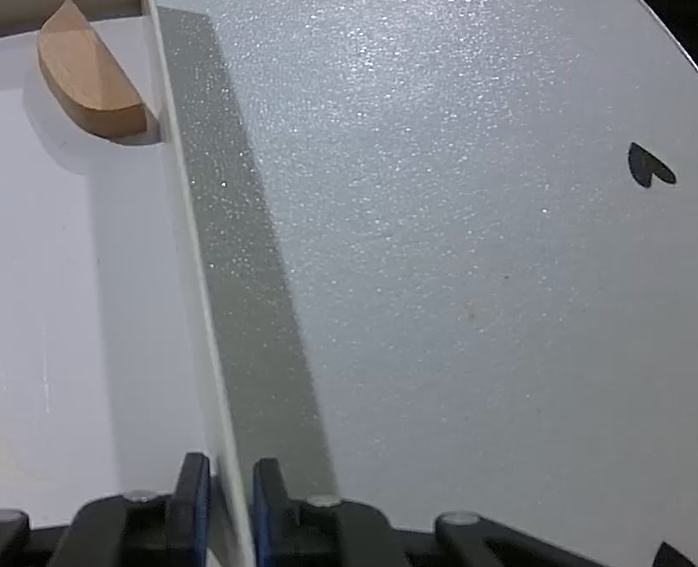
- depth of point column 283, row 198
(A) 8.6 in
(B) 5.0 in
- A
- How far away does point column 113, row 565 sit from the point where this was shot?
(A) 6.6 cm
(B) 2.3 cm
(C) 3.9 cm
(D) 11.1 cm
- A
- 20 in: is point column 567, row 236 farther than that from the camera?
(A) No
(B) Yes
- A
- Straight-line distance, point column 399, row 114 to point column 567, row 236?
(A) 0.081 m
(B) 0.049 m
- A
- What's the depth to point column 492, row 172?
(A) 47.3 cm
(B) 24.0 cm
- B
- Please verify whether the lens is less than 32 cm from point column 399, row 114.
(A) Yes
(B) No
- A
